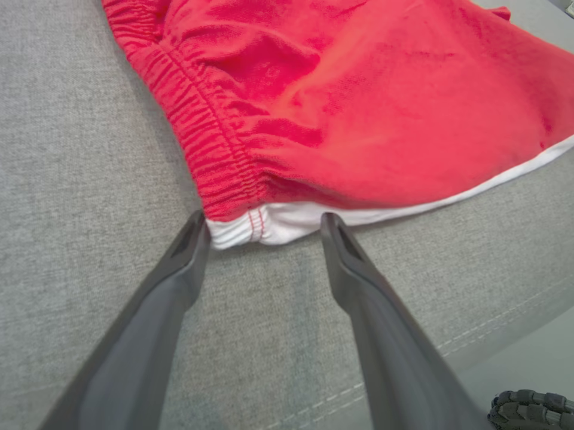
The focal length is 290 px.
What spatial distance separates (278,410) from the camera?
102 millimetres

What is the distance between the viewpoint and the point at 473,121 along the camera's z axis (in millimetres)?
176

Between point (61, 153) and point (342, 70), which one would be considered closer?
point (61, 153)

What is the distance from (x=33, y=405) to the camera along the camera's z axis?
7.7 cm

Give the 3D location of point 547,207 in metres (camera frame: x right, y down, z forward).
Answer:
(0.156, -0.005, 0.185)

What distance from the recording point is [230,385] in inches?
3.88

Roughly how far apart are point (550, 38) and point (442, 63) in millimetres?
240

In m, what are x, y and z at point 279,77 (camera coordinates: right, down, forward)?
(-0.004, -0.064, 0.135)

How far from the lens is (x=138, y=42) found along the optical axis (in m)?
0.115

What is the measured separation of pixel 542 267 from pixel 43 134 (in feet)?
0.815

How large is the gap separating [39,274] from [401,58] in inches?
8.08

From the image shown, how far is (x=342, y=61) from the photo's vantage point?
151 millimetres

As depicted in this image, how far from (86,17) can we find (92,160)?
86mm

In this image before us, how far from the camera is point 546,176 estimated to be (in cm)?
19.3

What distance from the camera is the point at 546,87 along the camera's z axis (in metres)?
0.195

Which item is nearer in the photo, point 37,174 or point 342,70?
point 37,174

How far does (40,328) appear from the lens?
8.2 cm

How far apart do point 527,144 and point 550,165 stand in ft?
0.111

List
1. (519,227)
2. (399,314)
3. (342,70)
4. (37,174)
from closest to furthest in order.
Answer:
1. (399,314)
2. (37,174)
3. (342,70)
4. (519,227)

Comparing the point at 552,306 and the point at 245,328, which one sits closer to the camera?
the point at 245,328

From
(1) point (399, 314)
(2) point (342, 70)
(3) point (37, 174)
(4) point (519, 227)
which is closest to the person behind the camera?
(1) point (399, 314)

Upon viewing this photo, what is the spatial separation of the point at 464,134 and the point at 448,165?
0.030 m

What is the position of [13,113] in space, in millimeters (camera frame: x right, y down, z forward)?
(-106, -39, 99)
